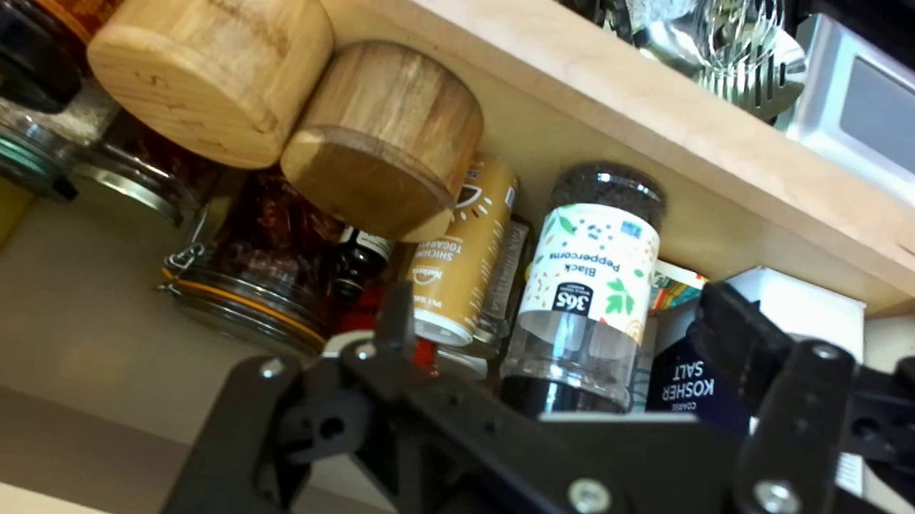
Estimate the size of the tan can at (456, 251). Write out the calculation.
Physical size ≈ 11.7 cm
Opposite edges: (430, 339), (486, 156)
Apparent size = √((486 - 430)² + (339 - 156)²) = 191 px
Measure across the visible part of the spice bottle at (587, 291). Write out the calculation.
Physical size ≈ 6.3 cm
Opposite edges: (528, 281), (648, 303)
Apparent size = √((648 - 528)² + (303 - 281)²) = 122 px
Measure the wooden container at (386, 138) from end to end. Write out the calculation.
Physical size ≈ 8.4 cm
Opposite edges: (311, 101), (462, 179)
Apparent size = √((462 - 311)² + (179 - 101)²) = 170 px
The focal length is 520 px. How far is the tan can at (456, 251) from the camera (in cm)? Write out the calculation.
Depth = focal length · physical size / apparent size = 520 · 11.7 / 191 = 31.9 cm
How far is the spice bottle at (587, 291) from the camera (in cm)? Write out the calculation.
Depth = focal length · physical size / apparent size = 520 · 6.3 / 122 = 26.9 cm
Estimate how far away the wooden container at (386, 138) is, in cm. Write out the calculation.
Depth = focal length · physical size / apparent size = 520 · 8.4 / 170 = 25.7 cm
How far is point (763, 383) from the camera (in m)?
0.128
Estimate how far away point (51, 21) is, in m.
0.216
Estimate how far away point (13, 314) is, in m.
0.390
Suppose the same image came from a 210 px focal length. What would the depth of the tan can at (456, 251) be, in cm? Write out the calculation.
Depth = focal length · physical size / apparent size = 210 · 11.7 / 191 = 12.9 cm
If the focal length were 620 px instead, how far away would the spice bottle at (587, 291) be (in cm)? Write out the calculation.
Depth = focal length · physical size / apparent size = 620 · 6.3 / 122 = 32.0 cm
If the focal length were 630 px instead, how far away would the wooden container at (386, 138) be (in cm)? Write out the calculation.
Depth = focal length · physical size / apparent size = 630 · 8.4 / 170 = 31.1 cm
